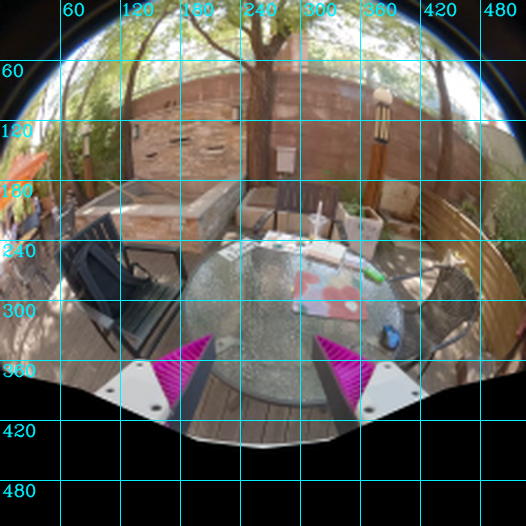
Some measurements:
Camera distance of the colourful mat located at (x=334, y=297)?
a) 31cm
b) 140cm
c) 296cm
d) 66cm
d

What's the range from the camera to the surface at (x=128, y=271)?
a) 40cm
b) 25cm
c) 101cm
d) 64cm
c

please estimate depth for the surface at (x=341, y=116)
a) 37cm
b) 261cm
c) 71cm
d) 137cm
b

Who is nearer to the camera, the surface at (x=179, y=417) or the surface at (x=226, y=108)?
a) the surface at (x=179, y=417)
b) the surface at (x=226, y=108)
a

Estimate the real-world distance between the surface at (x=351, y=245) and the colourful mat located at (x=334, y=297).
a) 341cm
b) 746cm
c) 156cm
c

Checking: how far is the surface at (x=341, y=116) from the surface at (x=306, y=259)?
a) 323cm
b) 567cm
a

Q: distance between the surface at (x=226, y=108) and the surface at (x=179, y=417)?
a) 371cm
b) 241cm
a

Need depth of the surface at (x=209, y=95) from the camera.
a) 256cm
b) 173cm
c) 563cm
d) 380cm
a

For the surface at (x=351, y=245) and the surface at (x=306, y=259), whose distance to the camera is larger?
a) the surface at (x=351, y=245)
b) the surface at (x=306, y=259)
a

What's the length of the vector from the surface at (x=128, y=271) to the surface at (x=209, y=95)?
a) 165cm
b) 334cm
b

